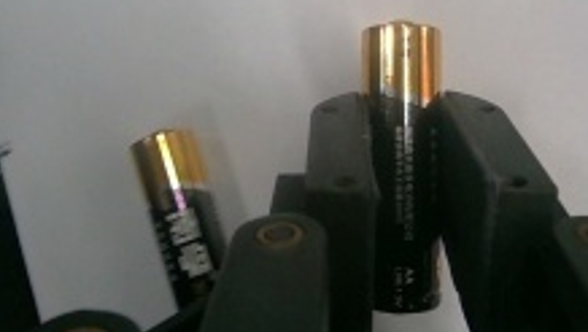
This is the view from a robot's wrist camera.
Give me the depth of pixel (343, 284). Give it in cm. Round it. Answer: 8 cm
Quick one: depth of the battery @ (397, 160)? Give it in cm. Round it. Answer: 10 cm
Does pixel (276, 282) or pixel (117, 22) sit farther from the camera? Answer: pixel (117, 22)
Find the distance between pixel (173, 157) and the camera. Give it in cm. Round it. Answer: 13 cm
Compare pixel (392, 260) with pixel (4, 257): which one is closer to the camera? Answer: pixel (392, 260)
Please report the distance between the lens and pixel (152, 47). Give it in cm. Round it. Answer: 14 cm
